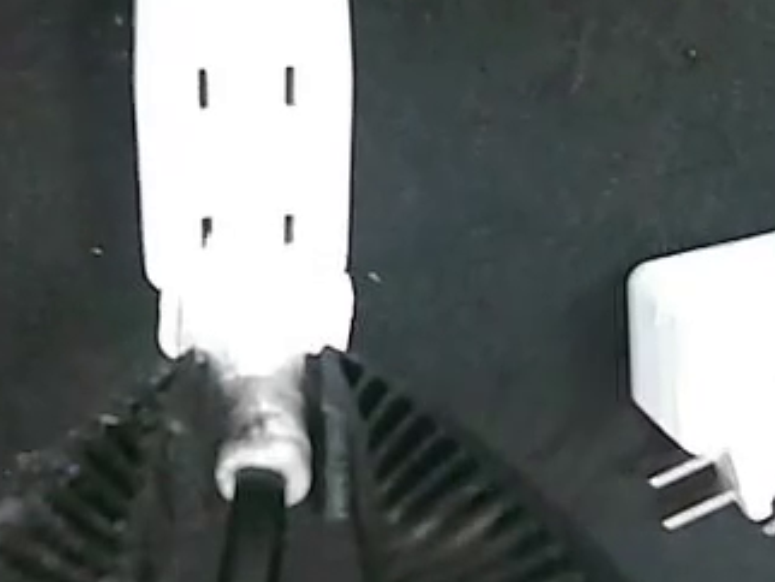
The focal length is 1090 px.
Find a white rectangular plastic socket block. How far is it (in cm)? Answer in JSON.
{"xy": [244, 46], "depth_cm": 14.9}
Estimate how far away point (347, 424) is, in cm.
11.4
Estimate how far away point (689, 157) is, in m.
0.19
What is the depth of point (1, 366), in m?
0.18
